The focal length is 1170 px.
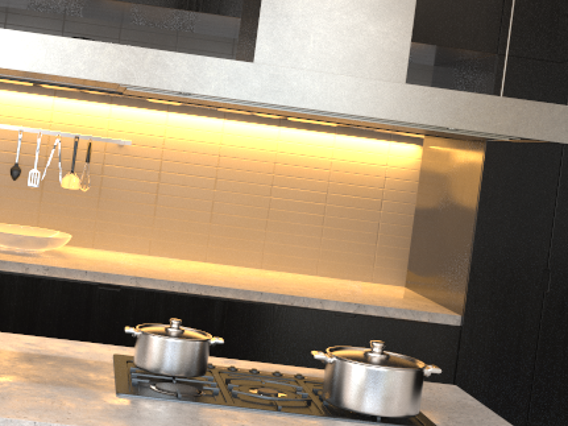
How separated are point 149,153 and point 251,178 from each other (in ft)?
1.86

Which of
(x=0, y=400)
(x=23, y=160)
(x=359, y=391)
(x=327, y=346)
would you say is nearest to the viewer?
(x=0, y=400)

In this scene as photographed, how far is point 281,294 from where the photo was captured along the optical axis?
213 inches

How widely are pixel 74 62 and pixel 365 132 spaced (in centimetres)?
387

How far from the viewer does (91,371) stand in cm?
310

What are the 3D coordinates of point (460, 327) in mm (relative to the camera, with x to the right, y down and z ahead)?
(810, 526, 5542)

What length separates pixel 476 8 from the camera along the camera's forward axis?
5.43 m

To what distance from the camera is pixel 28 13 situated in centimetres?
608

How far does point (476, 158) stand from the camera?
559 cm

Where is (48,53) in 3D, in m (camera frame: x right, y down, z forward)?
(-0.55, -0.37, 2.66)

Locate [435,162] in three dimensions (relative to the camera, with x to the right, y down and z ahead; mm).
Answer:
(790, -266, 6221)

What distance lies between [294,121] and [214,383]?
337 cm

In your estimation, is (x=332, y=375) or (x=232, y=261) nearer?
(x=332, y=375)

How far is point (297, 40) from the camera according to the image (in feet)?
9.27

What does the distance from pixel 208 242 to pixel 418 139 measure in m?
1.28

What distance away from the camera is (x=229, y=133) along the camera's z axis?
6303 mm

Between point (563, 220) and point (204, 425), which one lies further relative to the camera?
point (563, 220)

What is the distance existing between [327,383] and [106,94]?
3.25 meters

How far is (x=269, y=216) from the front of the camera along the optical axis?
6.37 m

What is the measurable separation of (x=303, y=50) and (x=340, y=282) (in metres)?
3.53

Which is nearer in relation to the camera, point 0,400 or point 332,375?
point 0,400

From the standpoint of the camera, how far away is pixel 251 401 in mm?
3018

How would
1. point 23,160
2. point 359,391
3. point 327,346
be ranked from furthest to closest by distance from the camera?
point 23,160 → point 327,346 → point 359,391
